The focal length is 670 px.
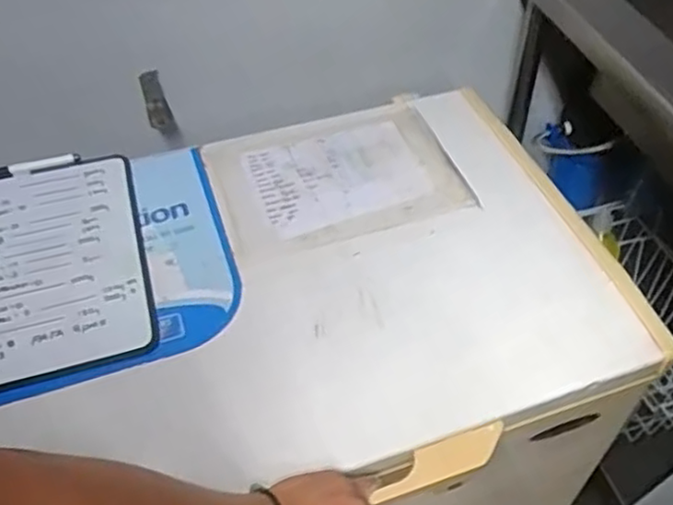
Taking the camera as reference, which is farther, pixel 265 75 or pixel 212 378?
pixel 265 75

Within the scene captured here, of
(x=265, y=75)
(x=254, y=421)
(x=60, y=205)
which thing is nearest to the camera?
(x=254, y=421)

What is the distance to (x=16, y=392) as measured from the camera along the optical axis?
2.107ft

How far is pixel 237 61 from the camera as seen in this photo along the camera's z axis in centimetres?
107.9

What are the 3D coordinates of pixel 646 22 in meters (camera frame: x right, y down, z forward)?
(0.514, -0.380, 1.097)

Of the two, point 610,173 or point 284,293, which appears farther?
point 610,173

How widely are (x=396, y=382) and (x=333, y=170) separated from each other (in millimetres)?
312

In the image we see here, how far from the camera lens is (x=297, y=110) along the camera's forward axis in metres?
1.27

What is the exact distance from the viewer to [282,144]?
902 millimetres

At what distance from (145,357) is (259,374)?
4.50 inches

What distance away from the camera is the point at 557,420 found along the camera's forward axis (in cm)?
69.3

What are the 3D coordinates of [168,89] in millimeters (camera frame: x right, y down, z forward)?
(-269, -262, 1082)

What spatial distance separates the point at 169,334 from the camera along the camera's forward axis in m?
0.68

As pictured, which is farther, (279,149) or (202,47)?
(202,47)

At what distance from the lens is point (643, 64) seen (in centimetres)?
114.8

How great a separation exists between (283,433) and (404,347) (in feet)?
0.48

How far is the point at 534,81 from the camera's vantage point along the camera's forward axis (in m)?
1.14

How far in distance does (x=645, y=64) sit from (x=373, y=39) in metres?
0.48

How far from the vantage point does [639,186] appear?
1304mm

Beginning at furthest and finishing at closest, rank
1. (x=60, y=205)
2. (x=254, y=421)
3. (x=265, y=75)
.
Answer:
(x=265, y=75) → (x=60, y=205) → (x=254, y=421)

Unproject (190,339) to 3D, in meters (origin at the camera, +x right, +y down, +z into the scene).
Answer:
(-0.147, 0.087, 0.675)

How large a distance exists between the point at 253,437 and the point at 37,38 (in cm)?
65.3

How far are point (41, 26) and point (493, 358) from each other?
0.72 meters
